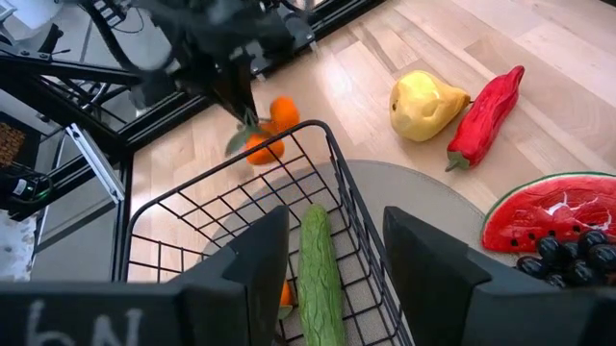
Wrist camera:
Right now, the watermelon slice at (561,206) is 256 millimetres from the gripper tips.
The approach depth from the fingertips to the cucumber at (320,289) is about 141 millimetres.
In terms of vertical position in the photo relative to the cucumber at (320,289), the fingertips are further up.
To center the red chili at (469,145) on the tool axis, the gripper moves 162 millimetres to the right and 29 millimetres down.
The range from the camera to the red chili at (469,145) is 317 millimetres.
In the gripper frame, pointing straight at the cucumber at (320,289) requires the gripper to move down.
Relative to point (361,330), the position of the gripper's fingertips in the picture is higher.
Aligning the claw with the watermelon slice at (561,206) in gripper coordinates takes 209 millimetres to the right and 61 millimetres down.
